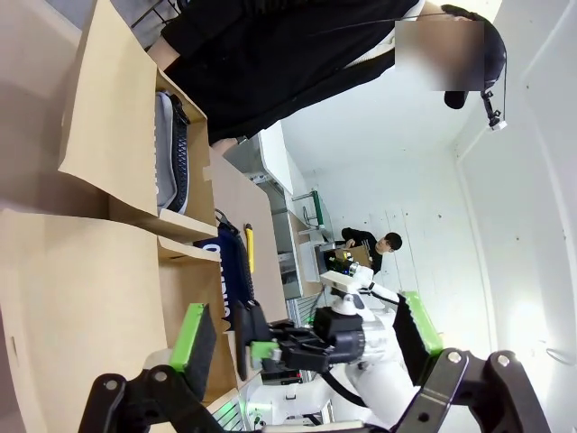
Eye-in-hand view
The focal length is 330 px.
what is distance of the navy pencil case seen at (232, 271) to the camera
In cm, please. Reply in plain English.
Around 66 centimeters.
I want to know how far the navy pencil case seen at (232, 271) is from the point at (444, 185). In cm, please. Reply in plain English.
approx 333 centimeters
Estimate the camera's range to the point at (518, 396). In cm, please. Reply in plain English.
The camera is 7 centimeters from the point at (518, 396).
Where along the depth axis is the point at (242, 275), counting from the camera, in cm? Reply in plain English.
Looks like 67 centimeters.
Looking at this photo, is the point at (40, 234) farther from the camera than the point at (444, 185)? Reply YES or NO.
NO
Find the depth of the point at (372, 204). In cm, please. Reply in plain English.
346 centimeters from the camera.
